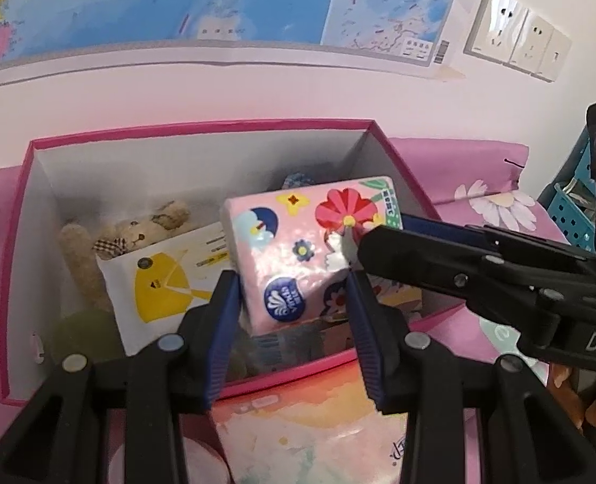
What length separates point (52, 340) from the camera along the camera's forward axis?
0.148 m

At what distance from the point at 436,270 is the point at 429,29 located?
0.279 metres

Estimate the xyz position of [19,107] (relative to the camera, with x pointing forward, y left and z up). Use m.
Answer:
(0.182, 0.234, 0.102)

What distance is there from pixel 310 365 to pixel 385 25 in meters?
0.278

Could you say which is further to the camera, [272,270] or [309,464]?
[309,464]

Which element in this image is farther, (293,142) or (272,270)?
(293,142)

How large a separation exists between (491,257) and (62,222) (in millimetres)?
302

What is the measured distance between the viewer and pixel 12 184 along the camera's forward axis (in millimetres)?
211

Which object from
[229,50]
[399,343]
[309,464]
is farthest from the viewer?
[229,50]

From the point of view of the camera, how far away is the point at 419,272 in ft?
0.349

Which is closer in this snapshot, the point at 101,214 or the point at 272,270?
the point at 272,270

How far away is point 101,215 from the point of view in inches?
9.95

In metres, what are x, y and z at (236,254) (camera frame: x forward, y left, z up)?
(0.119, 0.023, -0.005)

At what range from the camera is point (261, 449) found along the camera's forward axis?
0.483 feet

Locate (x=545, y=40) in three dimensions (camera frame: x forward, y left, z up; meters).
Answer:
(0.294, -0.353, 0.265)

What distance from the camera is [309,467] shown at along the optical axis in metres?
0.144

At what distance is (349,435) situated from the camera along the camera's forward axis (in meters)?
0.160

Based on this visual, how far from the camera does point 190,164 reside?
244 millimetres

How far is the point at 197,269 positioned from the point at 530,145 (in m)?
0.620

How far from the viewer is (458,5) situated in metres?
0.237

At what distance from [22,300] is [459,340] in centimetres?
33.8

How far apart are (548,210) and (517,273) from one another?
904mm

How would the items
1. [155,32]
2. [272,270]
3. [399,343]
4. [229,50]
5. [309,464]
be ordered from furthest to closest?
[229,50] > [155,32] > [309,464] > [272,270] > [399,343]
